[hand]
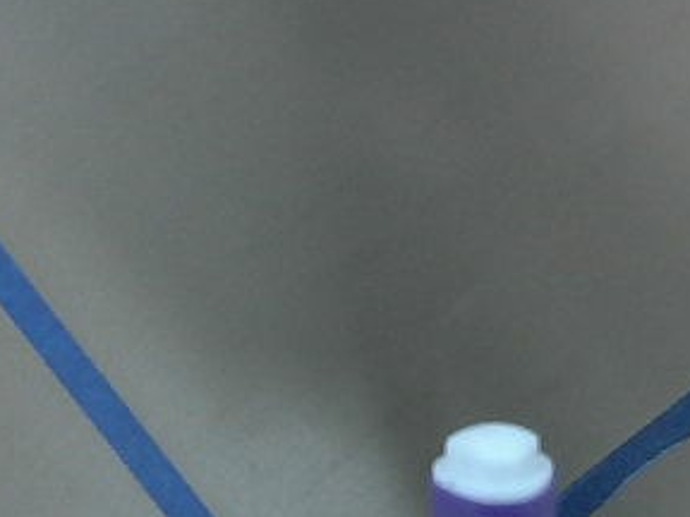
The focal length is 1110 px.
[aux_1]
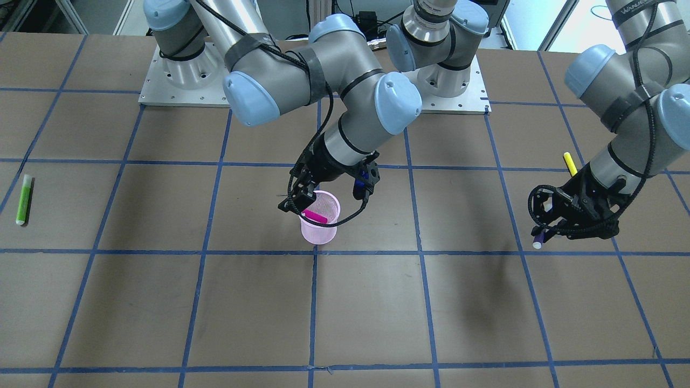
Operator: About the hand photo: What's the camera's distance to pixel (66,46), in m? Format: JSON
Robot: {"answer_m": 0.314}
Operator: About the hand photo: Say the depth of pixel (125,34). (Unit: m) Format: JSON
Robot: {"answer_m": 0.315}
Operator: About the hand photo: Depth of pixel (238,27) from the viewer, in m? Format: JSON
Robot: {"answer_m": 0.315}
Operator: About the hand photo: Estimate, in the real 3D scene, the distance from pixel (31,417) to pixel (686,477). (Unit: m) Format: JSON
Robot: {"answer_m": 0.182}
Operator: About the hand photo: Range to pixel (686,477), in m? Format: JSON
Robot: {"answer_m": 0.306}
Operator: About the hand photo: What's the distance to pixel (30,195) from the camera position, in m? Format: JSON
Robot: {"answer_m": 0.312}
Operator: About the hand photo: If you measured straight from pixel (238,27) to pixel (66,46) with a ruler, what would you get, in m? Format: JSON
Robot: {"answer_m": 0.048}
